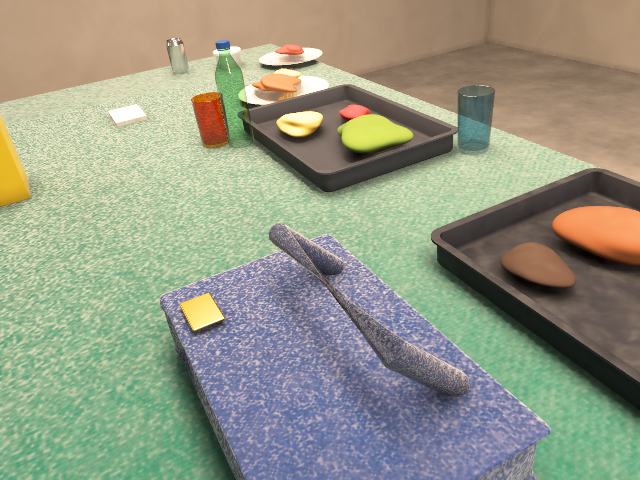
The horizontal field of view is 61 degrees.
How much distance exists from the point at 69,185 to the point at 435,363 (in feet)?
3.479

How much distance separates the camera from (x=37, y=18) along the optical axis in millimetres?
3327

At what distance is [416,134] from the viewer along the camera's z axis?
128.7 cm

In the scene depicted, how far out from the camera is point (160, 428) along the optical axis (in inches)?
24.80

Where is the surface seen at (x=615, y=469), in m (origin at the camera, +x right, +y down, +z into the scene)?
(0.291, 0.226, 0.530)

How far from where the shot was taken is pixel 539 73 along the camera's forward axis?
4.120m

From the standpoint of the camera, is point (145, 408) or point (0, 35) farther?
point (0, 35)

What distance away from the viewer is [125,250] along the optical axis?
980 mm

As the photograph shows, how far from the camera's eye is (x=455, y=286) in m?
0.796

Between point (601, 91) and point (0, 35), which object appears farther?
point (601, 91)

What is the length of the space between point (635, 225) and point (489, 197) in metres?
0.282

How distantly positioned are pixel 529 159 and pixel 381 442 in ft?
2.714

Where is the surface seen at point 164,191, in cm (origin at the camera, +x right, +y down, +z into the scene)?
(-33.9, -10.6, 117.4)

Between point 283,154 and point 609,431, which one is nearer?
point 609,431

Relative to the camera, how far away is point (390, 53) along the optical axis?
15.171 feet

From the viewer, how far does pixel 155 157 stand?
1.347 meters

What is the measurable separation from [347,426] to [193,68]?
1865 mm

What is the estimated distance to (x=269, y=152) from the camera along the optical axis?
1.299 meters

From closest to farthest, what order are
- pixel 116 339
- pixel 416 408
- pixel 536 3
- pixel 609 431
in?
1. pixel 416 408
2. pixel 609 431
3. pixel 116 339
4. pixel 536 3

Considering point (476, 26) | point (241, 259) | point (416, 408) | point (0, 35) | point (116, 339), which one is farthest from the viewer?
point (476, 26)

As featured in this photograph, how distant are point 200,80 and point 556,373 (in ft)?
5.369

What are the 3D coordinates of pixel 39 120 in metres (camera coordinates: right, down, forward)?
(-0.891, -0.379, 1.712)

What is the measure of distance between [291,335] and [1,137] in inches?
34.94
